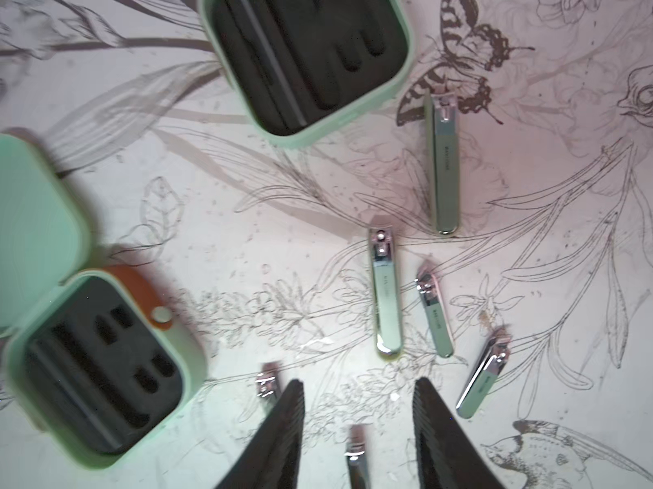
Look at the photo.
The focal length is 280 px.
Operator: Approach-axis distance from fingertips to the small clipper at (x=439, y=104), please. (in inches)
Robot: The small clipper at (x=439, y=104): 4.6 in.
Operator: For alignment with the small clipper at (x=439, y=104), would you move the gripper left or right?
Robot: Confirmed: right.
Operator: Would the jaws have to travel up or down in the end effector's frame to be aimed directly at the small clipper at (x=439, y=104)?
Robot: To aim directly at the small clipper at (x=439, y=104), the end effector must shift, in its own frame, up.
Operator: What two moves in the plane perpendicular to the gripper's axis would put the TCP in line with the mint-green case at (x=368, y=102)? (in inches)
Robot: It's 0.2 in right and 3.2 in up in the gripper's frame.
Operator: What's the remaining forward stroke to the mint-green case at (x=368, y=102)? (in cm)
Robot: 11.8 cm or so.
